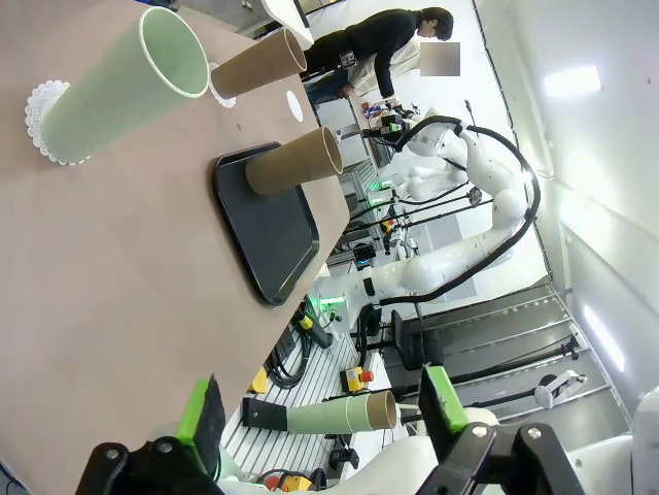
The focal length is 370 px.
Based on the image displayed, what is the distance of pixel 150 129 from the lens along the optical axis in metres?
0.427

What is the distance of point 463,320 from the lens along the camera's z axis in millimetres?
3988

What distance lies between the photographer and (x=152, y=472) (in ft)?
0.264

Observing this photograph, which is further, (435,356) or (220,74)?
(435,356)

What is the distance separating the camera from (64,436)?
0.223 m

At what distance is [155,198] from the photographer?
414mm

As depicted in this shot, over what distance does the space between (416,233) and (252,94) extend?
195.3 cm

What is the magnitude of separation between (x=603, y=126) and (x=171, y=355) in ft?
10.204

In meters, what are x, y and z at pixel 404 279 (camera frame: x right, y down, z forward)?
(0.212, 0.076, 1.054)

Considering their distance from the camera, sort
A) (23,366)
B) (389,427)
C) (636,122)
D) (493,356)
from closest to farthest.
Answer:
(23,366), (389,427), (636,122), (493,356)

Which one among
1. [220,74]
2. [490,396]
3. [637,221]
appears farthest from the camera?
[490,396]

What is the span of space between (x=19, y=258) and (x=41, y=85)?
0.179m

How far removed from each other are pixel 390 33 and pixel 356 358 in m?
1.774

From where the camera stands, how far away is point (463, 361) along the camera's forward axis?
3.477m

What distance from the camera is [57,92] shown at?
28.5cm

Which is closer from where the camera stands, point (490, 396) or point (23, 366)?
point (23, 366)

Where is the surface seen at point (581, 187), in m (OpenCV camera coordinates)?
(2.267, -0.596, 2.816)

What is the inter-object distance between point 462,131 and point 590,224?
2.614 m

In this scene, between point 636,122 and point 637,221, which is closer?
point 636,122

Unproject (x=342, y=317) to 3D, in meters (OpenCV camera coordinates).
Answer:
(0.038, 0.196, 1.142)

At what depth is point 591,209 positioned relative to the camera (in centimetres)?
274.6

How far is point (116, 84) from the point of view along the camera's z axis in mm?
227

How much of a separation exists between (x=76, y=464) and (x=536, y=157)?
427.8 cm
